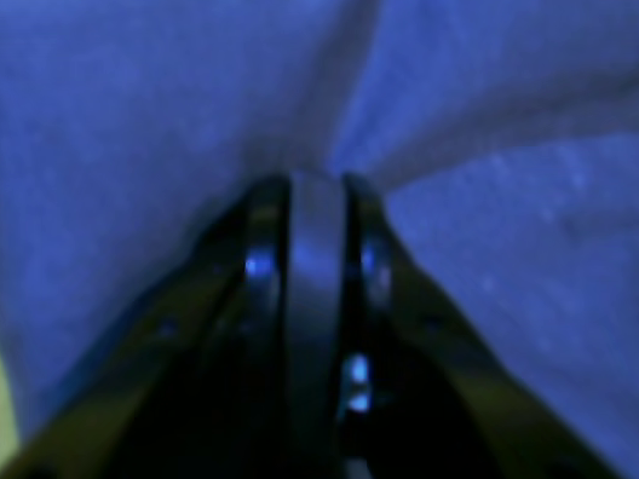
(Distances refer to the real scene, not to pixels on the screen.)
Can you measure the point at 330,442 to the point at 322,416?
0.4 centimeters
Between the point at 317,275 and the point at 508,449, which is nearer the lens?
The point at 508,449
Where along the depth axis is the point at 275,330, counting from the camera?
9.6 centimeters
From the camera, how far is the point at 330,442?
9.8 centimeters
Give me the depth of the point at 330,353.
9.6 centimeters
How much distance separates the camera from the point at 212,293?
9.2 centimeters
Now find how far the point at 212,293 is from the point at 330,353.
2.0 centimeters
